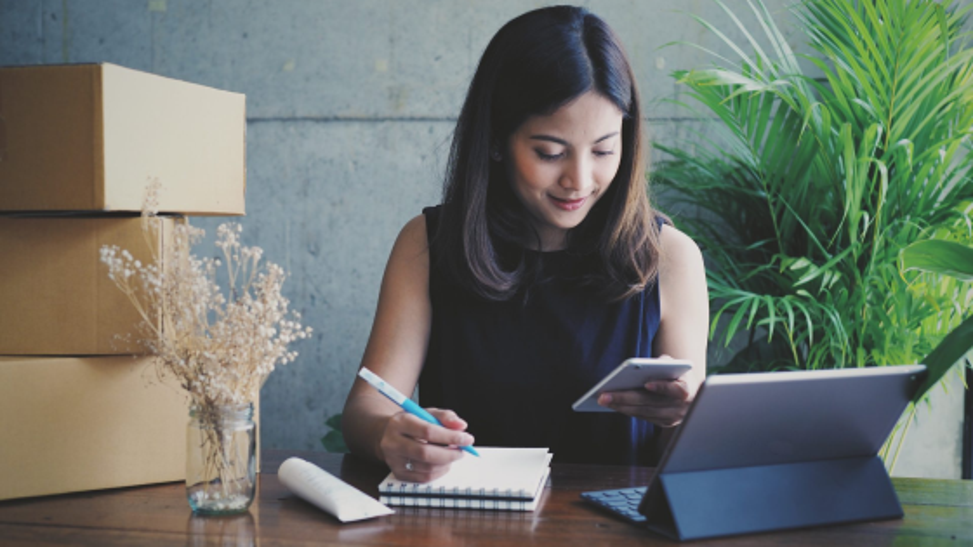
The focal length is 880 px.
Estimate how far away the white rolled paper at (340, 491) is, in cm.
109.1
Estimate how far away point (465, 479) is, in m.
1.103
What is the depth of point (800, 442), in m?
1.005
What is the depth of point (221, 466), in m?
1.068
